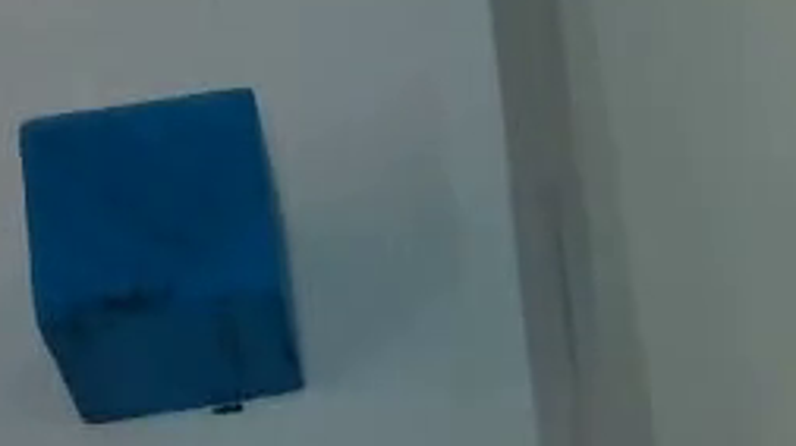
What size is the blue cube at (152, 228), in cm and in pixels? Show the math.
Actual size: about 6.8 cm
Edges: (135, 104), (178, 408)
Size in pixels = sqrt((178 - 135)^2 + (408 - 104)^2) = 307 px
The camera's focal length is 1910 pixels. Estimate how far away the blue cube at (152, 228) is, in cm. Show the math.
Depth = focal length * actual size / size in pixels = 1910 * 6.8 / 307 = 42.3 cm
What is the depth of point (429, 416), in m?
0.432
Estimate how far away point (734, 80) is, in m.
0.478
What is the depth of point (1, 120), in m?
0.468
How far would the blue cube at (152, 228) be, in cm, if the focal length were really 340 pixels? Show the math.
Depth = focal length * actual size / size in pixels = 340 * 6.8 / 307 = 7.5 cm
